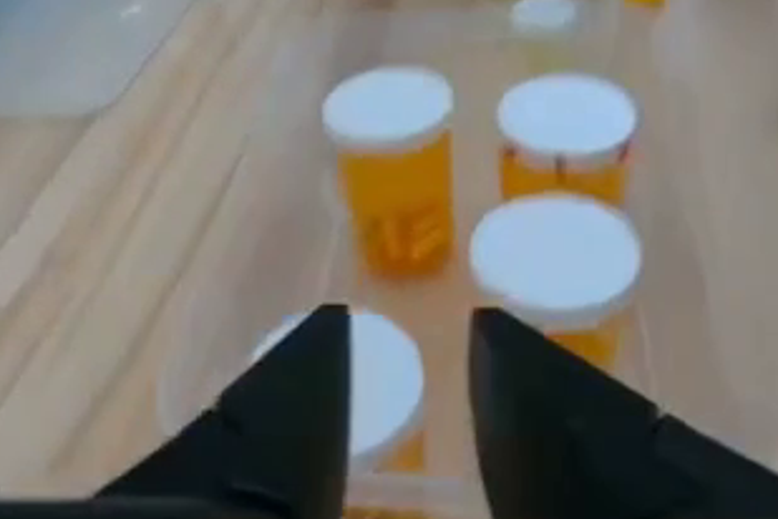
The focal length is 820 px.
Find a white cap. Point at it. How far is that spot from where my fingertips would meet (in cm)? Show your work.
Where the fingertips would meet: at (424, 355), depth ≈ 11.0 cm
White cap: at (557, 255), depth ≈ 21.9 cm
Ahead = object depth − fingertip depth = 21.9 − 11.0 = 10.9 cm
Right of the fingertips ≈ 4.6 cm
Down from the fingertips ≈ -0.8 cm
Distance = √(ahead² + right² + down²) = √(10.9² + 4.6² + (-0.8)²) = 11.9 cm
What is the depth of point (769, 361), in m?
0.270
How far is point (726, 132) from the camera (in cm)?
36.0
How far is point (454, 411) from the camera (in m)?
0.270
